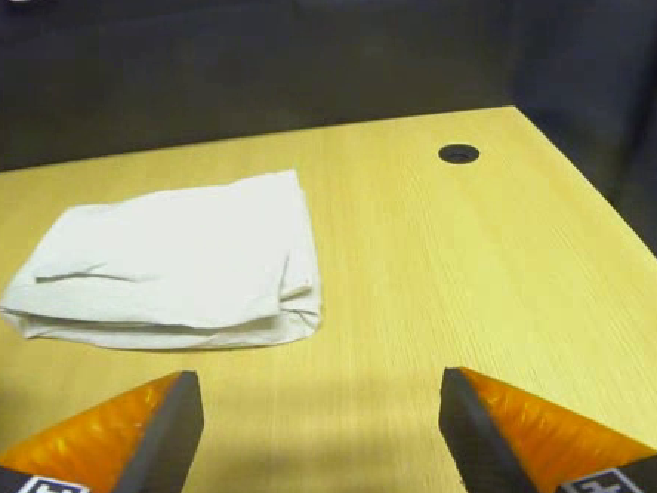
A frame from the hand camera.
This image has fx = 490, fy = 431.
For point (116, 68) and the pale wooden table at pixel (549, 299), how much farther from the camera is the first? 18.8 cm.
For point (471, 225) and point (70, 464), how much farther from the camera is the first? 39.0 cm.
For point (364, 197) and point (409, 407), how much farther from the camera is the first? 21.6 cm.
For point (249, 194) and point (419, 295), how much farther from the camera is the first? 8.9 cm.
